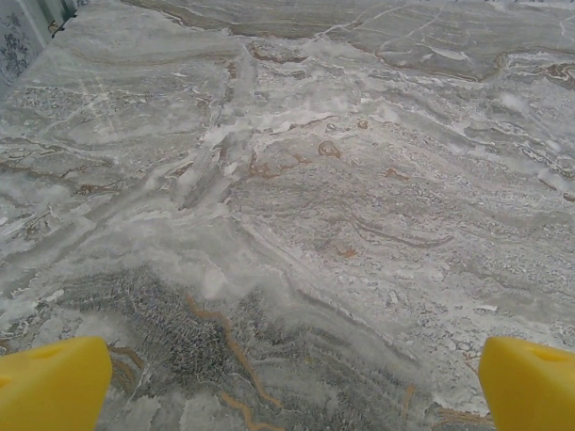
Query: Please estimate how far the point at [54, 177] lies from the point at [411, 371]. Measure in mm. A rough figure will do. Format: JSON
Result: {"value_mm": 219}
Query: Checking: how far is the point at [54, 177] from my camera right now? Measure in mm. A rough figure will do. Format: JSON
Result: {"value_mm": 218}
Query: By what amount is the point at [503, 159] deeper than the point at [411, 371]? Measure in mm. A rough figure will do. Format: JSON
Result: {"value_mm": 75}
Query: I'm trying to tell which is farther from the camera, the point at [412, 186] or the point at [556, 83]. Format: JSON
Result: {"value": "point at [556, 83]"}
Query: Depth of the point at [342, 85] from the viewer? Measure in mm. A rough figure will do. Format: JSON
Result: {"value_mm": 274}
Query: Can you tell how far the point at [445, 359] is from the camera? Measure in mm. A rough figure will do. Format: JSON
Result: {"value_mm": 150}
Query: Compute the norm of the vector from the point at [412, 186] to the point at [503, 159]. Measure in mm. A rough figure will do. Format: JSON
Result: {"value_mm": 64}
